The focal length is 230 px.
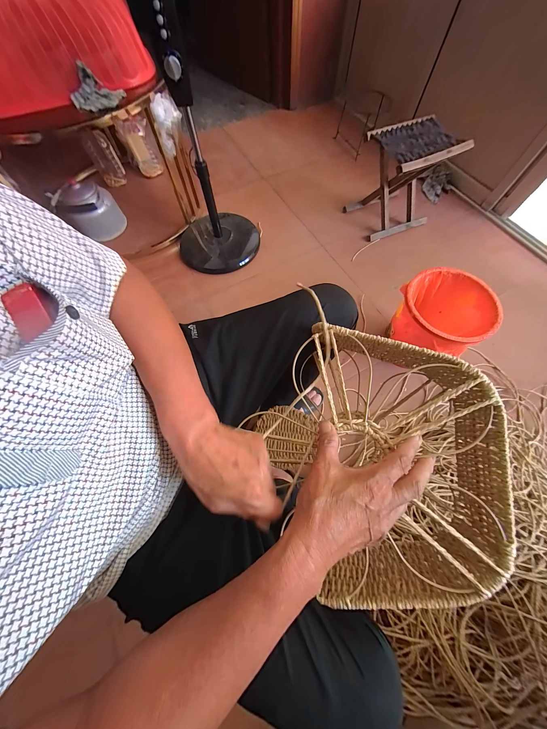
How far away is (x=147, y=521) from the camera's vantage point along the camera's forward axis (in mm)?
292

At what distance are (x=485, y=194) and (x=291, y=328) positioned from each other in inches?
56.66

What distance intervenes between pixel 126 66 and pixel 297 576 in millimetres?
1263

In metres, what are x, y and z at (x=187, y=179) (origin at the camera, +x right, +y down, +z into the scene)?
(-0.367, -0.793, 0.993)

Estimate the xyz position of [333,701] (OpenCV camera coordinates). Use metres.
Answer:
(0.057, 0.321, 0.220)

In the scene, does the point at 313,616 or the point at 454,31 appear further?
the point at 454,31

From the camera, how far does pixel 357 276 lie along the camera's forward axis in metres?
1.019

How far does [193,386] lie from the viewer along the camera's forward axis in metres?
0.286

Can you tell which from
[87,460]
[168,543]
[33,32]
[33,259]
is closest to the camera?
[33,259]

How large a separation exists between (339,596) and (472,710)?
538mm

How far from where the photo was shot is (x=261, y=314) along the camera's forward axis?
1.370 ft

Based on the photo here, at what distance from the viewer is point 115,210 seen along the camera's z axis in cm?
101.9

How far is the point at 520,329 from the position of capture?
0.902 metres

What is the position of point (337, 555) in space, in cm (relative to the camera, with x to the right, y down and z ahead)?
(6.2, 18.7, 22.6)

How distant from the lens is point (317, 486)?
9.80 inches

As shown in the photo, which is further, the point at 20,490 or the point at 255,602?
the point at 255,602

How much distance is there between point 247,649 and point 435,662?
0.629 metres

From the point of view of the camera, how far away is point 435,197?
1197 mm

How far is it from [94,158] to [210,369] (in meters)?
1.470

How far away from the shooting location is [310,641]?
240mm

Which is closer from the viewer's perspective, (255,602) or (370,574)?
(255,602)

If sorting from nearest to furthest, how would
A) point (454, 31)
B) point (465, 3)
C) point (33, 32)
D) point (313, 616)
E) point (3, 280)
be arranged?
point (3, 280), point (313, 616), point (33, 32), point (465, 3), point (454, 31)

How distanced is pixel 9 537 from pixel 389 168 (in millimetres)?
1348
